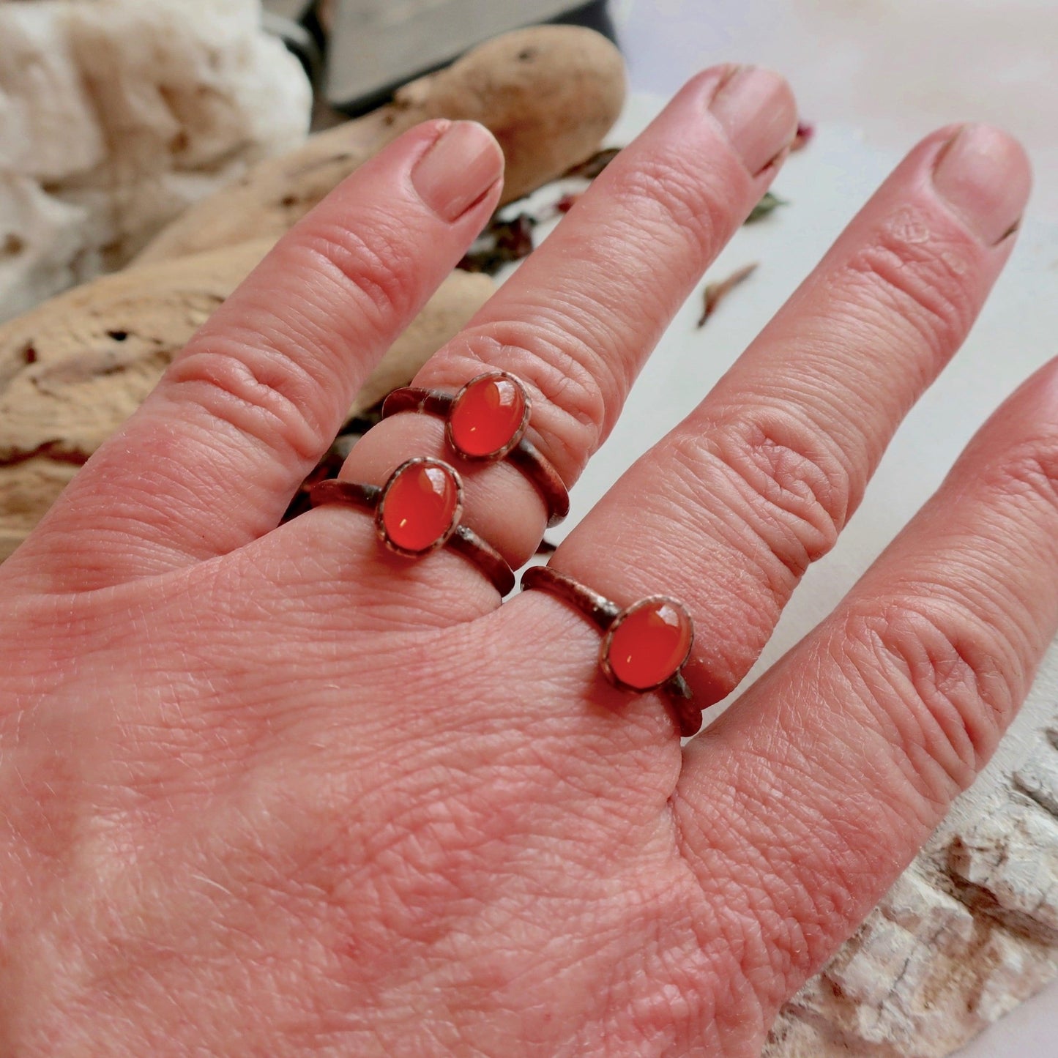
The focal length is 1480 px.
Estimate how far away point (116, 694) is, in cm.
12.4
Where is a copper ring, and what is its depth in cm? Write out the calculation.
Pixel: (442, 539)
Opposite edges: (318, 482), (512, 572)
Size in the image = √((512 − 318)² + (572 − 482)²) = 214 px
Real size ≈ 1.8 cm
Depth = focal length × real size ÷ size in the image = 1480 × 1.8 ÷ 214 = 12.4 cm
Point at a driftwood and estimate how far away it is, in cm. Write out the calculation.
Pixel: (484, 85)
Opposite edges: (137, 258), (619, 64)
Size in the image = √((619 − 137)² + (258 − 64)²) = 520 px
Real size ≈ 7.2 cm
Depth = focal length × real size ÷ size in the image = 1480 × 7.2 ÷ 520 = 20.5 cm
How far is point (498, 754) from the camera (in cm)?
12.2
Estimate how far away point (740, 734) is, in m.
0.128
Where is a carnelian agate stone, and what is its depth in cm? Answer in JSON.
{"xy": [419, 506], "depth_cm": 12.3}
